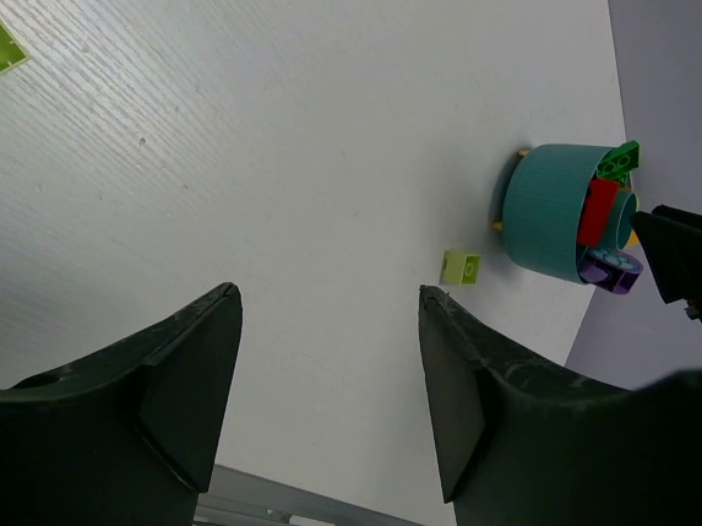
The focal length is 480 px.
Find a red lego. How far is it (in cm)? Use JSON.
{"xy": [602, 194], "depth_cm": 45.6}
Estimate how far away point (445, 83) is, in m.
0.418
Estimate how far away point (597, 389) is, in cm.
7.0
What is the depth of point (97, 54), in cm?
22.1
